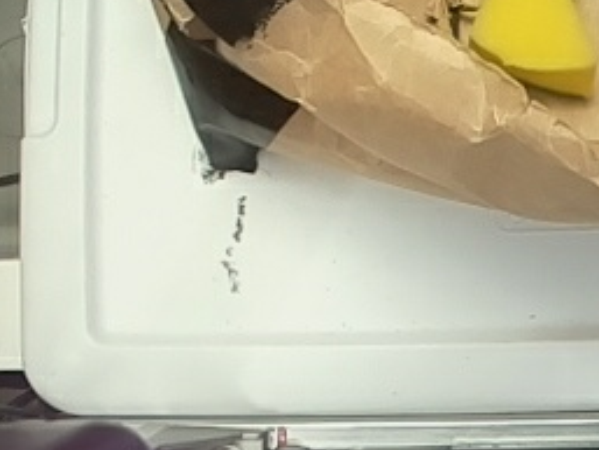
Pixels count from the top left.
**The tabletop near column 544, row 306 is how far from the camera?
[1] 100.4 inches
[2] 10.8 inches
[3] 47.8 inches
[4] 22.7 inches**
2

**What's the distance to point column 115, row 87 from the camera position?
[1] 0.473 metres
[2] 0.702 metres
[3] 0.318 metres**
3

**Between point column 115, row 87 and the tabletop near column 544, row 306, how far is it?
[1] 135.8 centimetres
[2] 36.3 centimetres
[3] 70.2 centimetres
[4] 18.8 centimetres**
4

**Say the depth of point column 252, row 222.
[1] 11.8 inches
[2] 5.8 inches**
1

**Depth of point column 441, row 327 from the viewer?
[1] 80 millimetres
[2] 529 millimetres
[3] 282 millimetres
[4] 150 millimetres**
3

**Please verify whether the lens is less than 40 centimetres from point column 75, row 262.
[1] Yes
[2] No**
1

